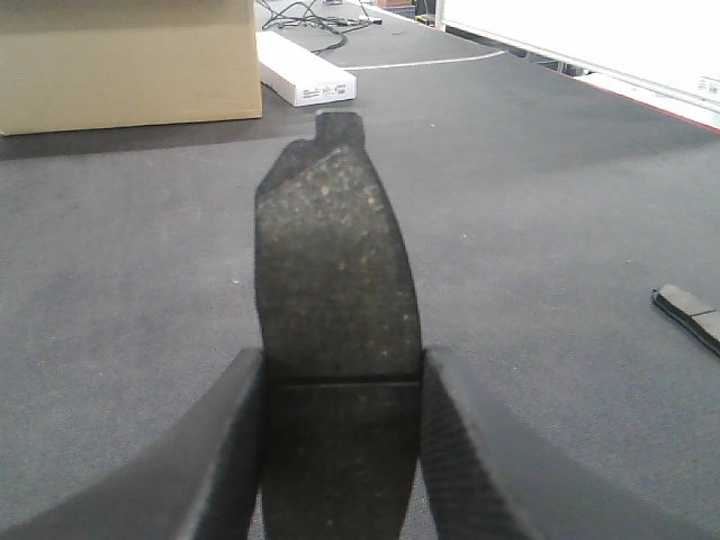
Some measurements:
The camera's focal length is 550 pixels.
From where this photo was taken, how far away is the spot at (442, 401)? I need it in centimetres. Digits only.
10.0
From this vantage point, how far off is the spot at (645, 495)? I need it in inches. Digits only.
14.7
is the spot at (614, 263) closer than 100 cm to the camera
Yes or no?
yes
